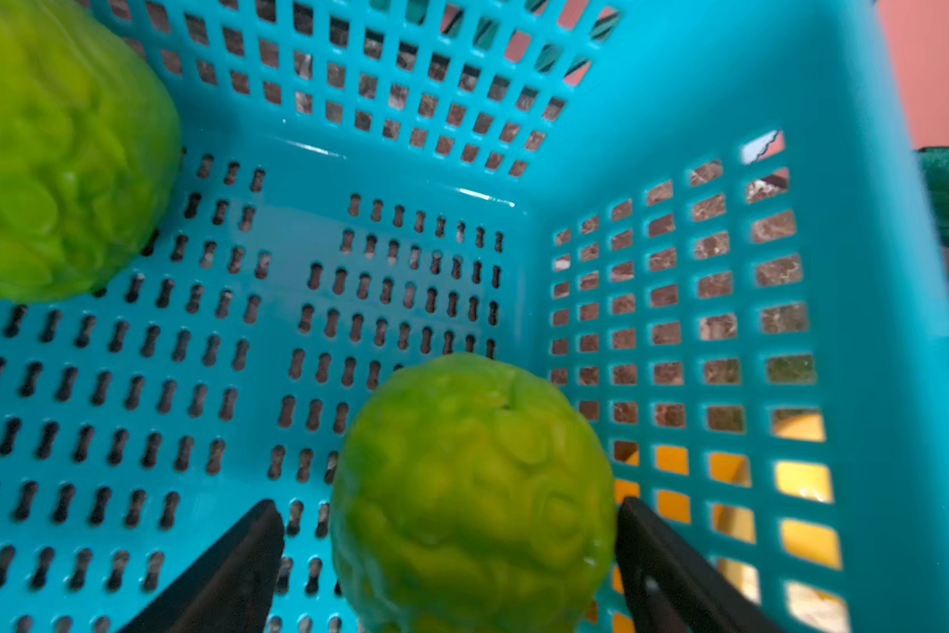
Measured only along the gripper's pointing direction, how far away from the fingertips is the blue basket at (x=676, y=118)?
Approximately 0.062 m
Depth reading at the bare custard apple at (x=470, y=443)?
Approximately 0.080 m
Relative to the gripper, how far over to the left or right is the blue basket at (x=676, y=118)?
0.069 m to the right
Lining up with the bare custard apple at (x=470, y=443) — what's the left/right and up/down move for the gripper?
0.005 m to the right / 0.027 m up
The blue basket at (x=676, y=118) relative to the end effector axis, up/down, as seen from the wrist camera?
0.082 m up
